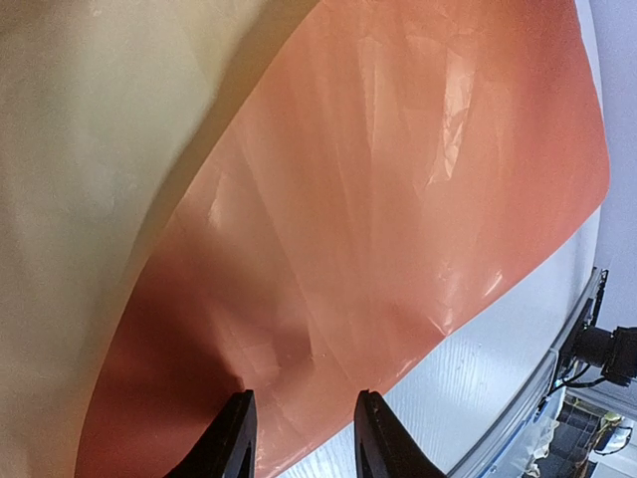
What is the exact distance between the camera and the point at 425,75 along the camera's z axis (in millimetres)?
119

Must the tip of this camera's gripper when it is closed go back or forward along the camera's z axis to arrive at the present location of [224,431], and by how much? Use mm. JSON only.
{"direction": "back", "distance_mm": 25}

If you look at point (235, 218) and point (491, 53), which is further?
point (491, 53)

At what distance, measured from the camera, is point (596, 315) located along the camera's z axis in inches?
21.06

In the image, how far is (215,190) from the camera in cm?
8.5

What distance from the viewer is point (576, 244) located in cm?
35.8

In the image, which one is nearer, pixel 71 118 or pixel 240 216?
pixel 71 118

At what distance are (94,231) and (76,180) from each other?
0.53 inches

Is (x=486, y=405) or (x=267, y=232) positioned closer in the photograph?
(x=267, y=232)

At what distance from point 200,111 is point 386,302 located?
0.10 m

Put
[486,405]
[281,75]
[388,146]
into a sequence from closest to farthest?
1. [281,75]
2. [388,146]
3. [486,405]

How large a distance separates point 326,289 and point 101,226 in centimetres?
7.4

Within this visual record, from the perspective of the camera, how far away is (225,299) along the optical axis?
0.09m

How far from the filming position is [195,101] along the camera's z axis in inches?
3.16

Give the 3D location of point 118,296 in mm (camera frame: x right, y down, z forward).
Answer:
(-49, 16, 77)

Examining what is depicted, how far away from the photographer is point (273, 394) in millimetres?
110

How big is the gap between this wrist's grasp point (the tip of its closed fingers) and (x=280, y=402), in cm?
2.5

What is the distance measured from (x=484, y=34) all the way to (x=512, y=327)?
0.746 feet

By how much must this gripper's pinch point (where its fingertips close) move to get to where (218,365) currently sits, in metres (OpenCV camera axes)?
(-0.028, -0.012, 0.001)

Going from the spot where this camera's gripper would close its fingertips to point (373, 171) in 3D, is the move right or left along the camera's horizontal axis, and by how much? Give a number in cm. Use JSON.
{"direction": "right", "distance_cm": 2.2}

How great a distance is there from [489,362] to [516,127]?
179 mm

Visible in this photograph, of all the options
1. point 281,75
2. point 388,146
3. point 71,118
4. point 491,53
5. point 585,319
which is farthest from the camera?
point 585,319

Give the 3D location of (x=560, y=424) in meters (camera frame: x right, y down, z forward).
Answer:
(0.746, 0.570, 0.702)

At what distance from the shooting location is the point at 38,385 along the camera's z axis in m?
0.07

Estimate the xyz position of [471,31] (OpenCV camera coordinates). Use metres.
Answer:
(0.076, -0.095, 0.129)

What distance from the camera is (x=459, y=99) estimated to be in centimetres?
13.5

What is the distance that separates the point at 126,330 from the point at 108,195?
35 millimetres
